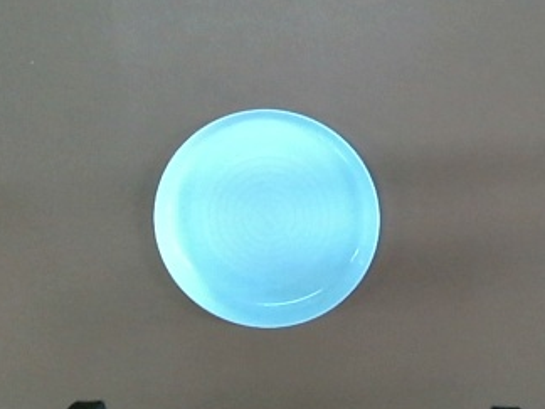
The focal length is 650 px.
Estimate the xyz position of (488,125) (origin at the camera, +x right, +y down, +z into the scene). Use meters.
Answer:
(0.181, -0.066, 0.527)

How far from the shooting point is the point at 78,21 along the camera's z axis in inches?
21.04

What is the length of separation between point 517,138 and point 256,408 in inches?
13.00

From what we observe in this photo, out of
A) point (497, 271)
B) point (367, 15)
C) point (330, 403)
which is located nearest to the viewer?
point (367, 15)

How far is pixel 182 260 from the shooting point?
0.561 metres

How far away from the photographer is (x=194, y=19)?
0.528 meters

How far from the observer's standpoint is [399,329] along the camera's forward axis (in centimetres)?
57.0

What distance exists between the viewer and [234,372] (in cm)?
58.9

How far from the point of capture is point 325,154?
538 millimetres

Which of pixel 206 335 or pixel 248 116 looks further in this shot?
pixel 206 335

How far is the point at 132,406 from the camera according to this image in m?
0.603

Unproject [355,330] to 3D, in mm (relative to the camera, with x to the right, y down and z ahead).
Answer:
(74, 111, 573)

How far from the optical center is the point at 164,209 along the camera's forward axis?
1.800ft

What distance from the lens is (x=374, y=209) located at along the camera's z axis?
0.531 meters

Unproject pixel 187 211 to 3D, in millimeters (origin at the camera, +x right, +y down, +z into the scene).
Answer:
(-69, 5, 557)

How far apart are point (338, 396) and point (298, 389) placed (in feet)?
0.121

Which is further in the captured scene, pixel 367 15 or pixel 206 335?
pixel 206 335

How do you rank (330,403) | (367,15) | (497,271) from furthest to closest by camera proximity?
(330,403), (497,271), (367,15)

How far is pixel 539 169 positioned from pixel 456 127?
3.18 inches

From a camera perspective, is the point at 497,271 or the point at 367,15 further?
the point at 497,271

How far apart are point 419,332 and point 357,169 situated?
16.0 centimetres

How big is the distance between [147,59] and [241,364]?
0.897 feet

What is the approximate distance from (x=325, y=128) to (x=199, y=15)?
5.33 inches
